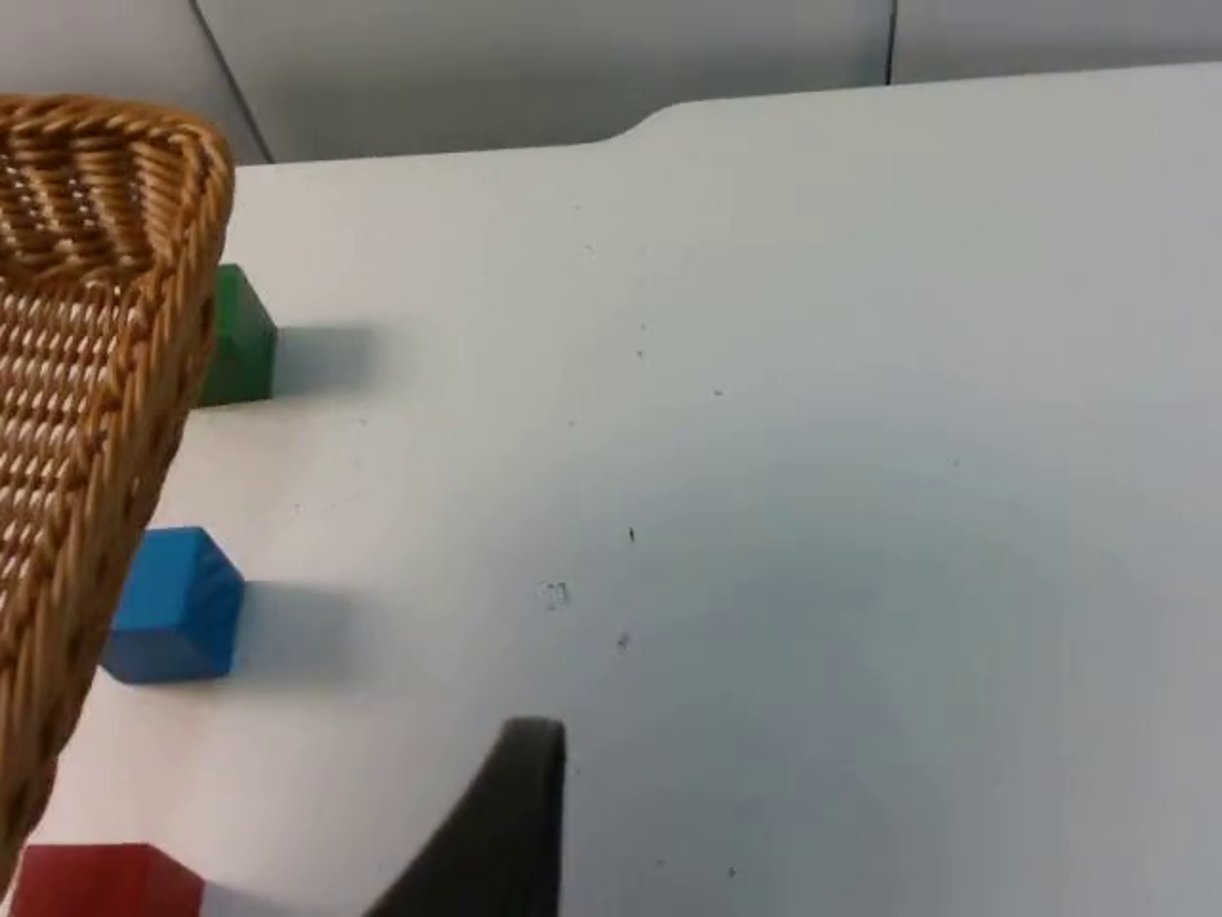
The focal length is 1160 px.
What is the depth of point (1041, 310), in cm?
58.2
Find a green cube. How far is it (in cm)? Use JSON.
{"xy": [239, 342], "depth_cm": 57.9}
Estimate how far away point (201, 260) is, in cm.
35.7
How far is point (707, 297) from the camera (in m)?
0.613
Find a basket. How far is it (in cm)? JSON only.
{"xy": [77, 365], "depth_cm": 37.2}
